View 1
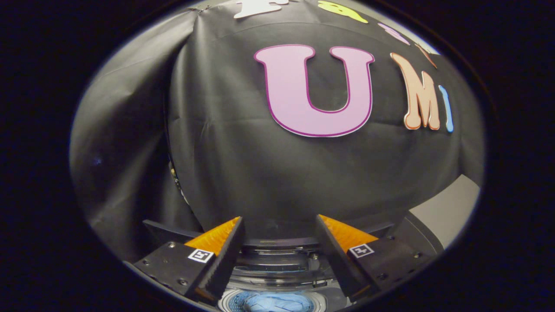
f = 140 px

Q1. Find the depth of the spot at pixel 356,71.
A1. 25.5 centimetres.

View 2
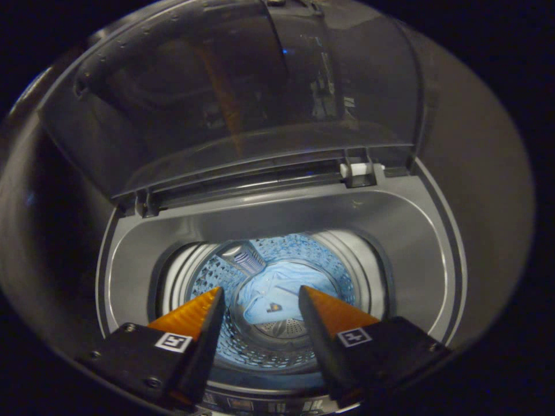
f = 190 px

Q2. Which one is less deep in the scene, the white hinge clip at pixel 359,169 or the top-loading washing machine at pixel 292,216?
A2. The white hinge clip.

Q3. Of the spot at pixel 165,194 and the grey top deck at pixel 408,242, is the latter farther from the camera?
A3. No.

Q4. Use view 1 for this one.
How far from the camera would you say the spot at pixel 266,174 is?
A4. 38.1 centimetres.

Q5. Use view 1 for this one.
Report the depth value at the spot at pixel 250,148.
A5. 36.0 centimetres.

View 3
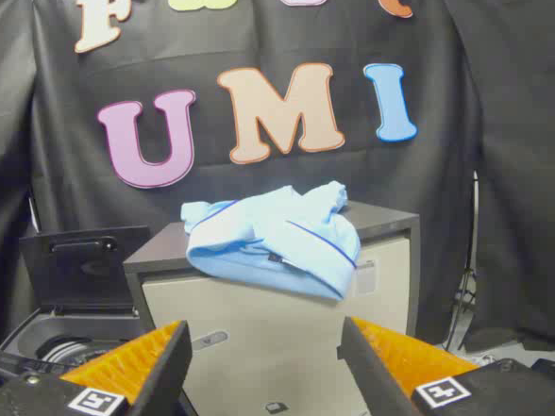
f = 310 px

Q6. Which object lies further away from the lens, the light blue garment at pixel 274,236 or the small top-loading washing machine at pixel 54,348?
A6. The small top-loading washing machine.

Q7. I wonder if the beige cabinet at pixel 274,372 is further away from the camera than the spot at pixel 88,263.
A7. No.

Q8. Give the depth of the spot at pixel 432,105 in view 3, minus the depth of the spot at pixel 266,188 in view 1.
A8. 49.3 centimetres.

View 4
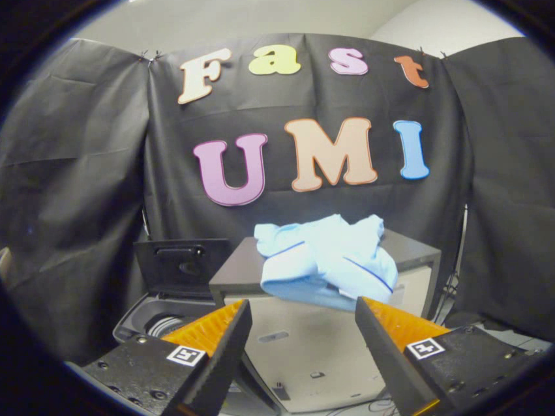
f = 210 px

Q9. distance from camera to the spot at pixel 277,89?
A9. 73.2 centimetres.

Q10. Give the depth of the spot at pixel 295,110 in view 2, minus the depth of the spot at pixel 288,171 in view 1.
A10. -25.3 centimetres.

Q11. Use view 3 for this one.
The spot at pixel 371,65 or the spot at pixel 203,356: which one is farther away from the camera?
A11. The spot at pixel 371,65.

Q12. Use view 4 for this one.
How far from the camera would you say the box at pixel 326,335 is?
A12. 29.0 centimetres.

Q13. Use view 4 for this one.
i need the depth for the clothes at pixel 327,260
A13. 25.9 centimetres.

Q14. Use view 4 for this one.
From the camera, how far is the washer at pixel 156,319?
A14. 54.2 centimetres.

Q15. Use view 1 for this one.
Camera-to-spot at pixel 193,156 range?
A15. 33.1 centimetres.

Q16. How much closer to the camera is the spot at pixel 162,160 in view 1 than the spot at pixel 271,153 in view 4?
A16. 50.2 centimetres.

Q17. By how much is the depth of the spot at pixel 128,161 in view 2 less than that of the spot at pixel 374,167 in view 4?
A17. 61.0 centimetres.

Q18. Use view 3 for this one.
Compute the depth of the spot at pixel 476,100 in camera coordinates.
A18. 90.5 centimetres.

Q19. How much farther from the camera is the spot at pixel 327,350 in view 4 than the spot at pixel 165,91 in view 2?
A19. 20.8 centimetres.

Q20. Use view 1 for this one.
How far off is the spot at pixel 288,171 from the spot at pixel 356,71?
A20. 36.6 centimetres.

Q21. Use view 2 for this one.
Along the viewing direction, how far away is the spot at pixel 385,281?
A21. 16.2 centimetres.

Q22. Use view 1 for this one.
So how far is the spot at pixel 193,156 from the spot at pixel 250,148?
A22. 16.5 centimetres.

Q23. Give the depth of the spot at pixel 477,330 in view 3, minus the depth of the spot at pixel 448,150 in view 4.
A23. 41.8 centimetres.

